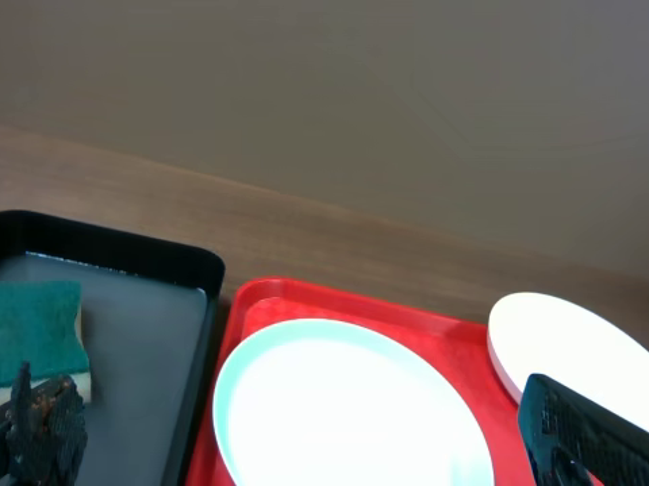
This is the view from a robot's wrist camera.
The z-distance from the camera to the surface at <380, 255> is 53.8 centimetres.
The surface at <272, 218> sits 54.1 centimetres from the camera.
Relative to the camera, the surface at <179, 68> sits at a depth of 52.4 centimetres.
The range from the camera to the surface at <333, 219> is 58.7 centimetres.
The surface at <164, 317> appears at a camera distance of 33.3 centimetres.
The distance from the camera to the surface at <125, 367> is 28.3 centimetres.
